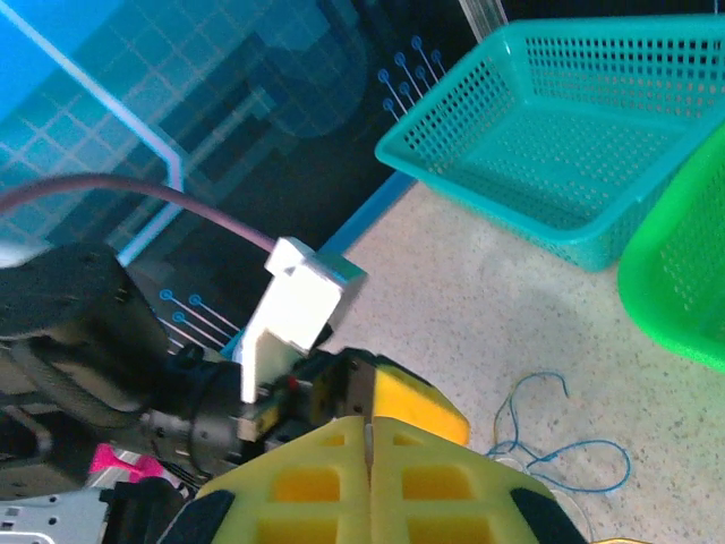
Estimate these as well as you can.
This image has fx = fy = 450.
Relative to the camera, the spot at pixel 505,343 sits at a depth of 0.439 m.
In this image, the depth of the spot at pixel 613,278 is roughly 0.415 m.
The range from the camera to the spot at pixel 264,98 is 0.607 m.
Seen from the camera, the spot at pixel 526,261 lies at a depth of 0.483 m.
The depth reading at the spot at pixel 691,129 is 0.336 m.
